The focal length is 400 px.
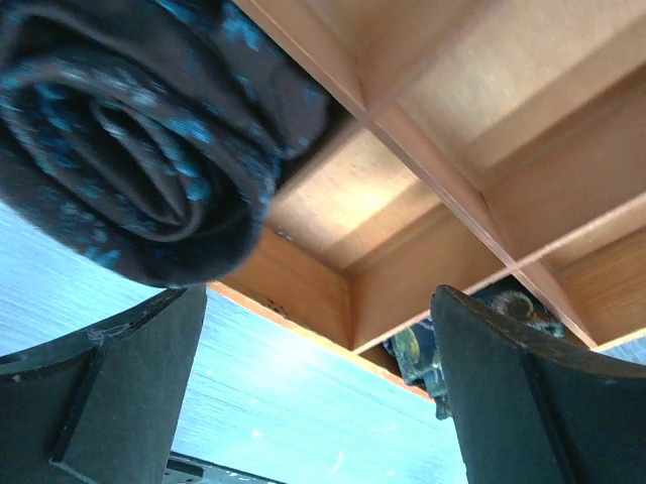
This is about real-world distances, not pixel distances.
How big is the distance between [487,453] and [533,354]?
3.6 cm

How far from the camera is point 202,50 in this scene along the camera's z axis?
88mm

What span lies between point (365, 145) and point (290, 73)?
0.234 feet

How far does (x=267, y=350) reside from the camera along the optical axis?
0.898 ft

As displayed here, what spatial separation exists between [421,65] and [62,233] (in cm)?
10.1

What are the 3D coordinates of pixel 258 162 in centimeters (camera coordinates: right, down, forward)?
(-1.6, -2.1, 10.2)

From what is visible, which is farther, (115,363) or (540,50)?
(540,50)

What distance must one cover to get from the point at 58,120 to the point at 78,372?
0.195ft

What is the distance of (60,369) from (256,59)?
74mm

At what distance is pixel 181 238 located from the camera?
11.4 centimetres

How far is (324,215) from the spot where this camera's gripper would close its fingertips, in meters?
0.05

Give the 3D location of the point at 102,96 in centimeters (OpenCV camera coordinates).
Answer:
(-4.9, -3.3, 8.8)

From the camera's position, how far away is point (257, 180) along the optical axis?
10.0 centimetres

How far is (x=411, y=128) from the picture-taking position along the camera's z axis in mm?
142

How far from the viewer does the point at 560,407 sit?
7.0 centimetres

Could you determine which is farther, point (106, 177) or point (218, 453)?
point (218, 453)

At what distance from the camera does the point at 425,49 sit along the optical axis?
0.10 meters

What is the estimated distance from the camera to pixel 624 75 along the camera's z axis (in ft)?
0.46

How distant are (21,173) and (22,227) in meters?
0.13

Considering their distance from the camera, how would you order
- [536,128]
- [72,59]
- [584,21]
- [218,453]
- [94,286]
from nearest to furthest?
[72,59], [584,21], [536,128], [94,286], [218,453]

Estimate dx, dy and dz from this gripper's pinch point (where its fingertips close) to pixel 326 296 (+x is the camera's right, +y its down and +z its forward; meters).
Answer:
(0.004, 0.009, 0.043)

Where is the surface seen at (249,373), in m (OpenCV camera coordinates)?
(-0.055, 0.097, 0.296)

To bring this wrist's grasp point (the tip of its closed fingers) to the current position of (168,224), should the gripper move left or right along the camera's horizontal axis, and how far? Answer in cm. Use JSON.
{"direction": "left", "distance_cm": 4.2}

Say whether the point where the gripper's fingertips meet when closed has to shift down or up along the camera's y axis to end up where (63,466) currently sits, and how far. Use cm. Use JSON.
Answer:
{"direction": "down", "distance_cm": 2.4}

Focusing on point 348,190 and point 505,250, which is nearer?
point 505,250

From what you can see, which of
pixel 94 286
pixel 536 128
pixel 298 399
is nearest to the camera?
pixel 536 128

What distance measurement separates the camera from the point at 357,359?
18.7cm
